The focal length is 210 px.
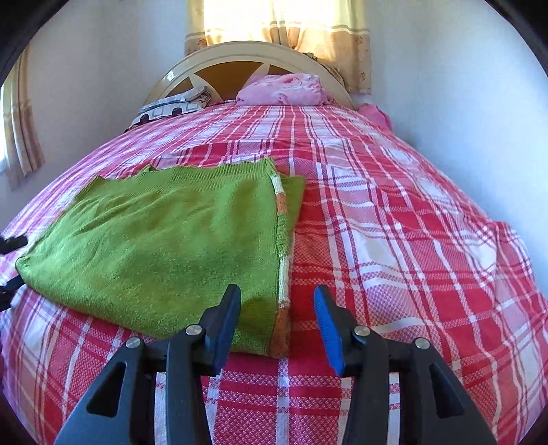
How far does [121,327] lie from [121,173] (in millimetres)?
410

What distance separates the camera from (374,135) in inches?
20.58

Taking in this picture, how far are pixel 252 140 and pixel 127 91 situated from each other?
80.15 inches

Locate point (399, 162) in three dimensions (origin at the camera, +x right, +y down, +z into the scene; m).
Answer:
(0.256, -0.152, 0.361)

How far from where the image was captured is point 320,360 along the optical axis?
0.328ft

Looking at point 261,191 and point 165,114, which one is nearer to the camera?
point 261,191

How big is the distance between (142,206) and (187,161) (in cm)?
18.9

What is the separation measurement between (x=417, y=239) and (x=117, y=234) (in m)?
0.30

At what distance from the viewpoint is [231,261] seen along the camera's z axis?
5.73 inches

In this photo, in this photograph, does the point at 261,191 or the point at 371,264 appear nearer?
the point at 371,264

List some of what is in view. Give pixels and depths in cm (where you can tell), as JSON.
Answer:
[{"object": "green knitted sweater", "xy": [154, 236], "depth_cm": 16.9}, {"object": "pink pillow", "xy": [284, 89], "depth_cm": 101.6}, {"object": "headboard", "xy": [239, 51]}]

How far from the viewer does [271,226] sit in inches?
6.80

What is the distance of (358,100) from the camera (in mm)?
1345

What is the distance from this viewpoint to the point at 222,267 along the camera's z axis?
142 millimetres

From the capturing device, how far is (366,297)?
133 millimetres

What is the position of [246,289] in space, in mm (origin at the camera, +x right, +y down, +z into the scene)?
(-18, 34, 128)

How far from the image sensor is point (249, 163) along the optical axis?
11.81 inches

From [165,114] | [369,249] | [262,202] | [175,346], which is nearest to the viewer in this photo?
[175,346]
